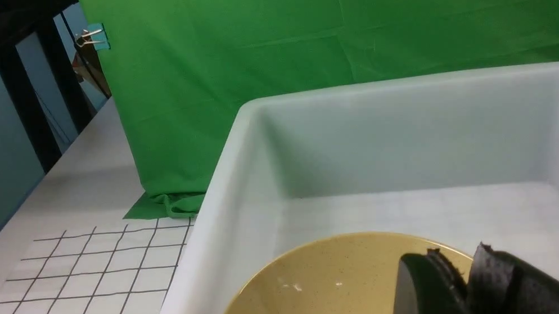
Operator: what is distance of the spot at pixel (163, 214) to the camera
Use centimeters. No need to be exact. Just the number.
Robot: 74
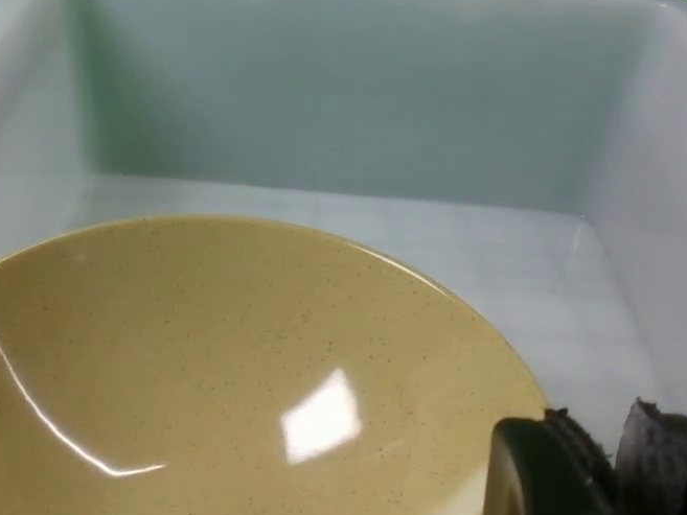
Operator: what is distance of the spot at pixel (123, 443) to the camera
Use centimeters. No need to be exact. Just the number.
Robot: 36
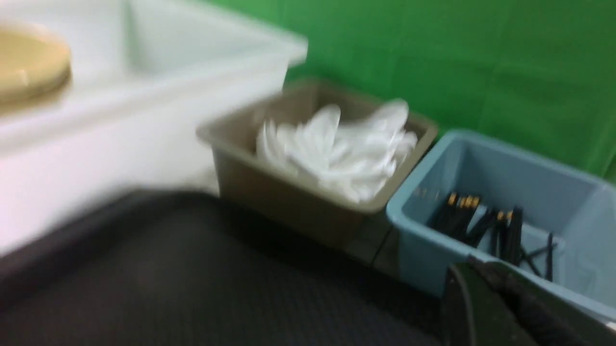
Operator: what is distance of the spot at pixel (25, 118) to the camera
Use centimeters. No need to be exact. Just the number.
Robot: 37
